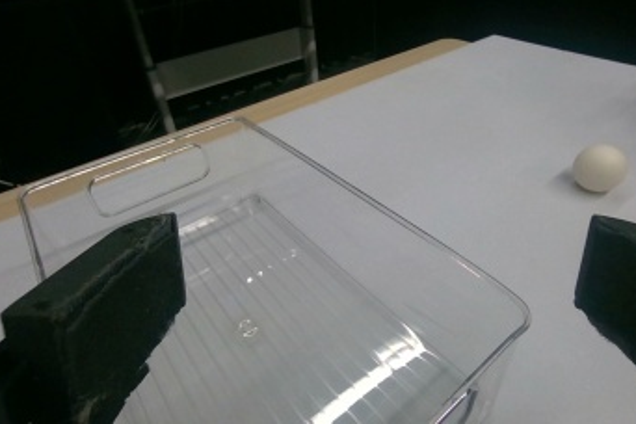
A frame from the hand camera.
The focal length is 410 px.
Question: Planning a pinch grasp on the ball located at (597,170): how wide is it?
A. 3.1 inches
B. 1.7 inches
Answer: B

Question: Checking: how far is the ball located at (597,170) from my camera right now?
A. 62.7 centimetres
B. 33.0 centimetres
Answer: B

